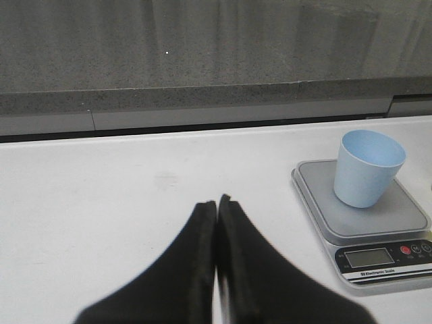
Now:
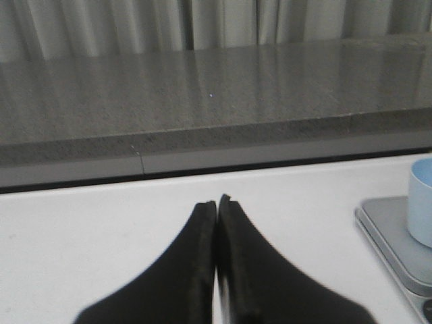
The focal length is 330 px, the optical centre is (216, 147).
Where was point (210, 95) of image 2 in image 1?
[167, 53]
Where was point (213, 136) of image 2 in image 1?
[166, 97]
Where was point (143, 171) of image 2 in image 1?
[93, 128]
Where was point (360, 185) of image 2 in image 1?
[301, 148]
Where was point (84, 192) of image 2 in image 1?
[33, 148]
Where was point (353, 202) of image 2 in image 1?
[292, 164]
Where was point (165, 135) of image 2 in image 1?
[117, 93]
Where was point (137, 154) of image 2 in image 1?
[87, 111]
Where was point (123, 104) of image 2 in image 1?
[73, 56]
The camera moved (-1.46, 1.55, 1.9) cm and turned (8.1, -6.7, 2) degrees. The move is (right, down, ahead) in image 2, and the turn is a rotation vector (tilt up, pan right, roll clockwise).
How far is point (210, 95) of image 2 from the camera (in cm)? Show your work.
Same point in image 1: (167, 53)
Lens distortion: small
With the camera's turn undone = (167, 53) rotated by (-8.1, 6.7, -2) degrees = (205, 104)
Shift in y = 104 − 95 = 9 px, too small to triangulate
Depth by eye ≈ 70.8 cm
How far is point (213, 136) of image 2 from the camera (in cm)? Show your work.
Same point in image 1: (166, 97)
Lens distortion: small
With the camera's turn undone = (166, 97) rotated by (-8.1, 6.7, -2) degrees = (204, 145)
Shift in x = 204 − 213 = -9 px, too small to triangulate
Depth by eye ≈ 57.1 cm
